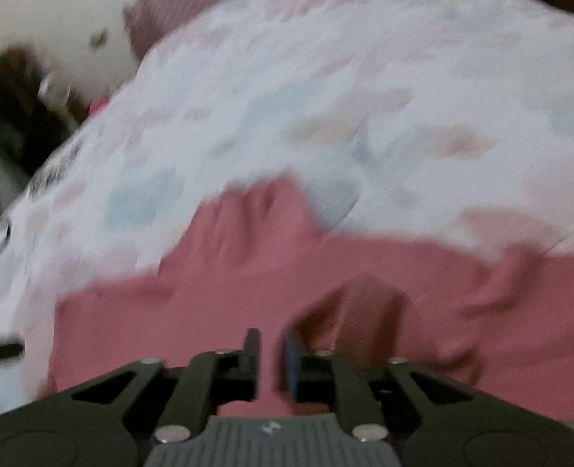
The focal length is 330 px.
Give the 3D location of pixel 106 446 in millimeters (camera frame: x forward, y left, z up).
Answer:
(45, 32, -38)

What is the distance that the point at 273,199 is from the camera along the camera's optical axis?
12.94 inches

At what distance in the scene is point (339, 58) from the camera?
1.927ft

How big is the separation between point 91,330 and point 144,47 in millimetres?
1977

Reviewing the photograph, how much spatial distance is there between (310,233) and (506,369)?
0.184m

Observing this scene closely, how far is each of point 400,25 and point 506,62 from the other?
347 millimetres

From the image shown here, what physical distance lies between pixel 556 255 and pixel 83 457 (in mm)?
273

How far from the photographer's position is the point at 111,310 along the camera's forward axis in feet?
0.974

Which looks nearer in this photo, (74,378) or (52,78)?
(74,378)

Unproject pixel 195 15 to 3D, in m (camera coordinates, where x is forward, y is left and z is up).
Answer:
(1.495, 0.475, 1.181)

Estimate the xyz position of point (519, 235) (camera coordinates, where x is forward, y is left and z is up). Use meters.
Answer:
(0.211, -0.175, 0.001)

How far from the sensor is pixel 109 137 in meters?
0.811

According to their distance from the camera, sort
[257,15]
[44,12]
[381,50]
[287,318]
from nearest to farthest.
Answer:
[287,318] → [381,50] → [257,15] → [44,12]

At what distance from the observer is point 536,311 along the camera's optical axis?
0.165 meters

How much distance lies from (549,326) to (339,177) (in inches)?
9.11

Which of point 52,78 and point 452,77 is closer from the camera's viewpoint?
point 452,77

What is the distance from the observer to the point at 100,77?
6.992 feet

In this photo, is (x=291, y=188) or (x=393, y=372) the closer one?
(x=393, y=372)

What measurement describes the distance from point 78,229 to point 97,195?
8.8cm

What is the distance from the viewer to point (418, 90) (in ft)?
1.322

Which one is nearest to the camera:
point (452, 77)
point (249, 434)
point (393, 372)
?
point (249, 434)

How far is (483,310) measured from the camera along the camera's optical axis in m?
0.180

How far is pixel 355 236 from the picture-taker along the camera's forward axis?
0.880 feet
